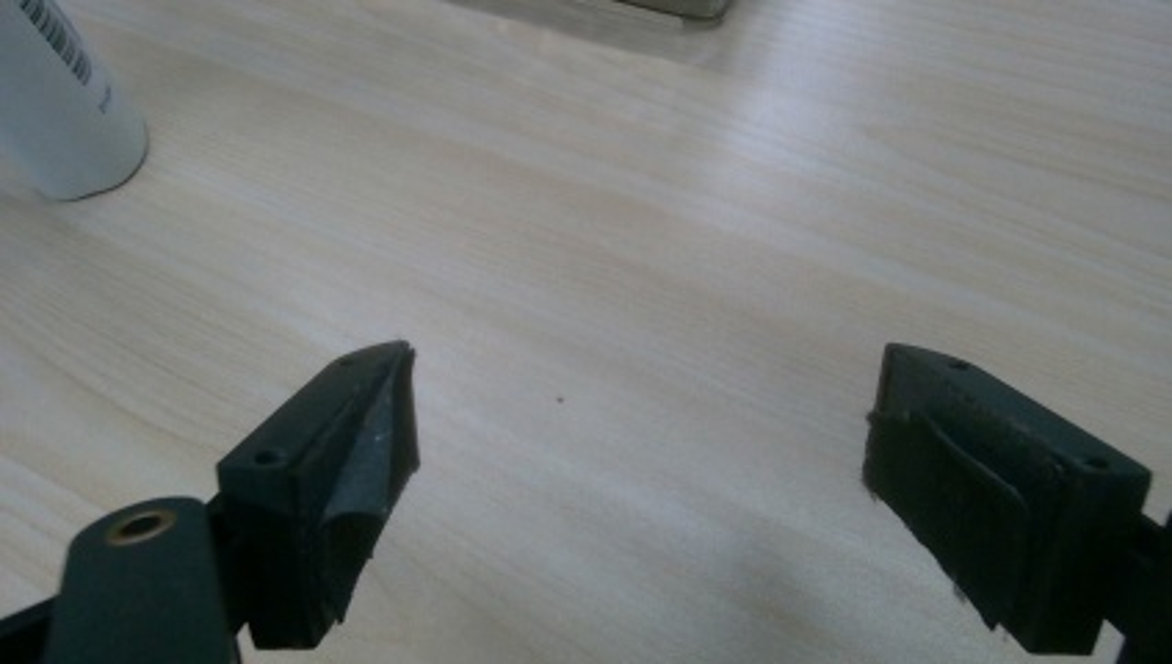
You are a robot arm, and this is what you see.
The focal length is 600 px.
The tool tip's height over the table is 4 cm.
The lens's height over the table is 13 cm.
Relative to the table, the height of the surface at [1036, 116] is 0 cm.
